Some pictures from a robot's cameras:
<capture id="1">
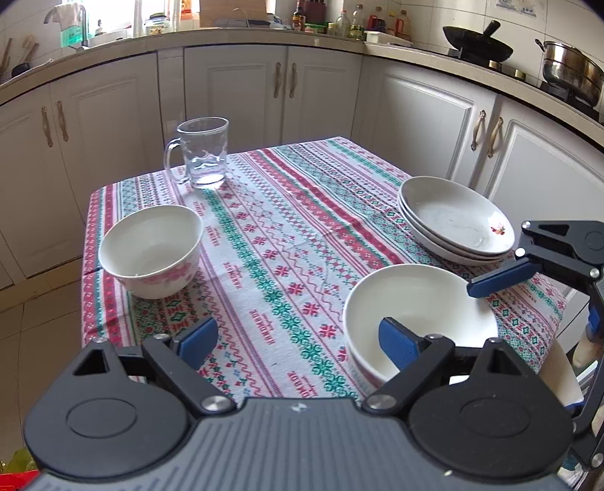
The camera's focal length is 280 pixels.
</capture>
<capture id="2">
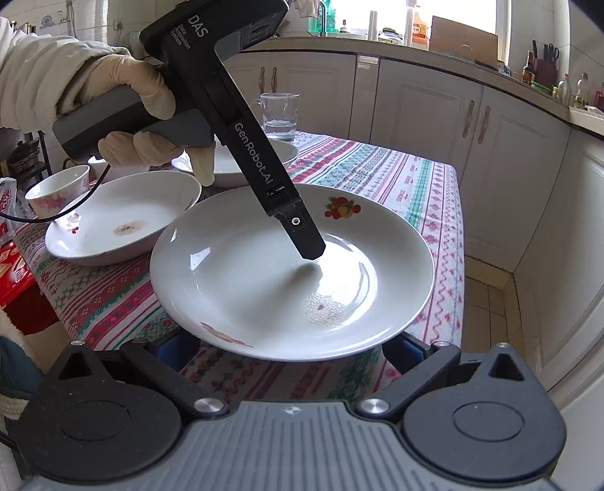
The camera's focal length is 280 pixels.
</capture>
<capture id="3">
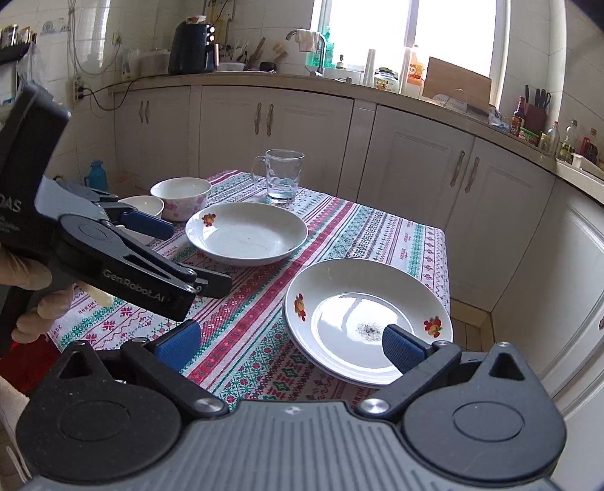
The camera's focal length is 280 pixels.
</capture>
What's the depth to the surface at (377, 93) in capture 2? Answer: The camera is 85.4 centimeters from the surface at (377, 93) in capture 2.
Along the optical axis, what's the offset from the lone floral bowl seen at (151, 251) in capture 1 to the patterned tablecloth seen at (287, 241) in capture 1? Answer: by 5.2 centimeters
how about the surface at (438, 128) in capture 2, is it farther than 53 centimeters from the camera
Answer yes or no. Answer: Yes.
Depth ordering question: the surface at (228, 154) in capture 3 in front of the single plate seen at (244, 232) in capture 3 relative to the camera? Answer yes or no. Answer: No.
